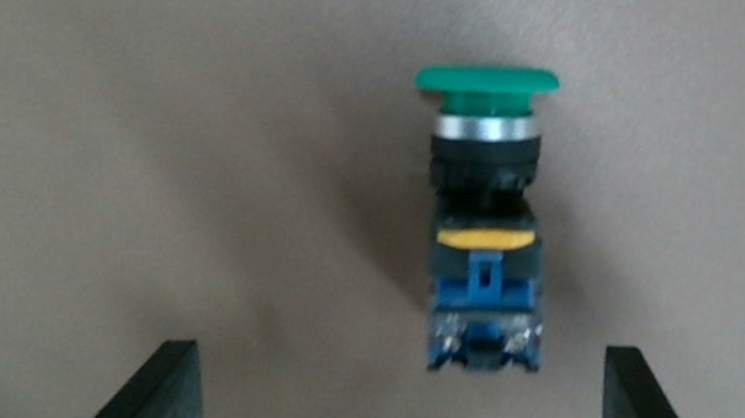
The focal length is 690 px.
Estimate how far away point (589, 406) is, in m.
0.21
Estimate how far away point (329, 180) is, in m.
0.20
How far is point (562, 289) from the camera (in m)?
0.21
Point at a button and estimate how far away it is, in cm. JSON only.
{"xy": [484, 225], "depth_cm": 17.1}
